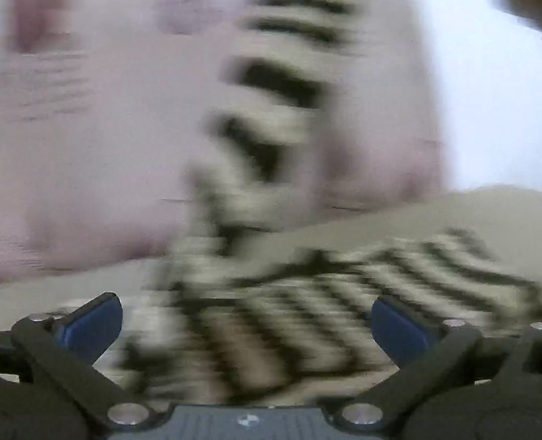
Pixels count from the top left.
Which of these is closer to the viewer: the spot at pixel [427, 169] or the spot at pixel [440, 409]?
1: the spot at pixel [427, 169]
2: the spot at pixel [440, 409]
2
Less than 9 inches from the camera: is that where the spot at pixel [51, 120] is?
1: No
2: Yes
1
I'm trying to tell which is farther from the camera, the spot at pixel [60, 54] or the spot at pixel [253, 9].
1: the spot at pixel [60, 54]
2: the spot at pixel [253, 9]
2
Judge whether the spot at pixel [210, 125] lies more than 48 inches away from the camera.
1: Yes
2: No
2
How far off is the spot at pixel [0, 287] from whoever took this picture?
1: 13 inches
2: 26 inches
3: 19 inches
3
